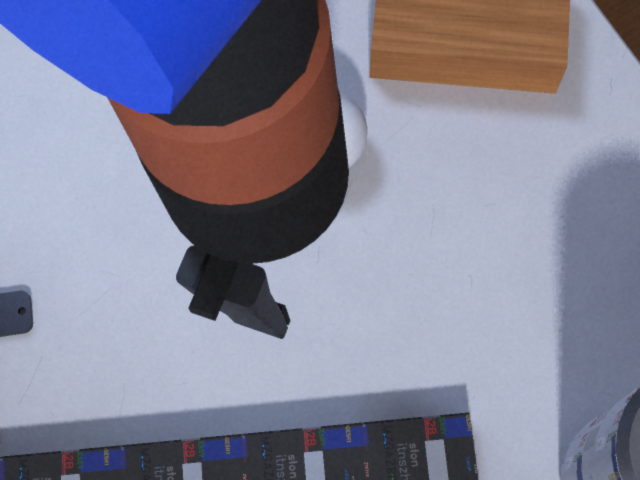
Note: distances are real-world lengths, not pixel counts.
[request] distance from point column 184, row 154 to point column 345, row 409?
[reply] 29.5 cm
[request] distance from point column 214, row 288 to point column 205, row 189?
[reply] 6.4 cm
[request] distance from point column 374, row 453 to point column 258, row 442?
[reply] 5.4 cm
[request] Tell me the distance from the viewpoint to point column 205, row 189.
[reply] 30.2 cm
